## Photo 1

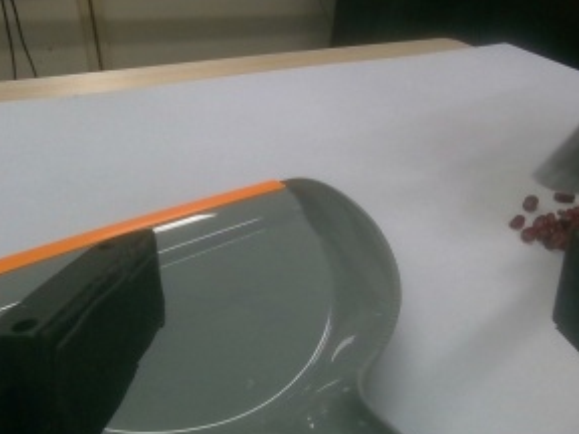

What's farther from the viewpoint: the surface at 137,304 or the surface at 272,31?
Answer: The surface at 272,31.
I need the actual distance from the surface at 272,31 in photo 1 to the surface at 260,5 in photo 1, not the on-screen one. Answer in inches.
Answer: 4.1 inches.
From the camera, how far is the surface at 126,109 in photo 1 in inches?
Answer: 13.5 inches.
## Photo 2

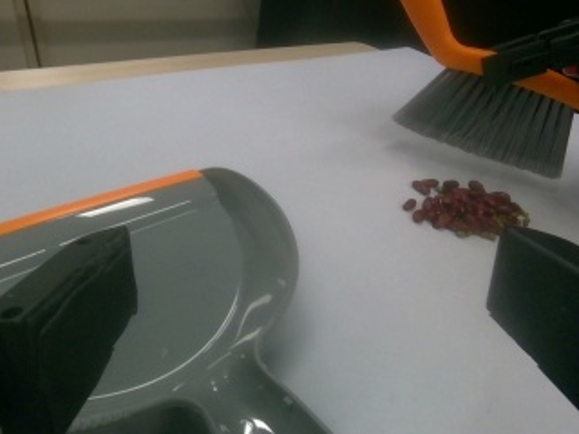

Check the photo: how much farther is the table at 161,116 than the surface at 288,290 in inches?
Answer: 5.0 inches.
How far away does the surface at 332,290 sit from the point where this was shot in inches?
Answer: 8.4 inches.
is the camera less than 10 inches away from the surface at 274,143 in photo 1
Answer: No.
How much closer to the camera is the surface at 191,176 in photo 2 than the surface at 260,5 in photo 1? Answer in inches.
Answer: 50.1 inches.
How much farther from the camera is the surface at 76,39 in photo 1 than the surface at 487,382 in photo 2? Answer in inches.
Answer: 43.5 inches.
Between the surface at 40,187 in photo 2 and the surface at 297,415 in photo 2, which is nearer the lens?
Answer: The surface at 297,415 in photo 2.
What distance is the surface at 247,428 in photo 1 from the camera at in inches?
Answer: 6.2 inches.
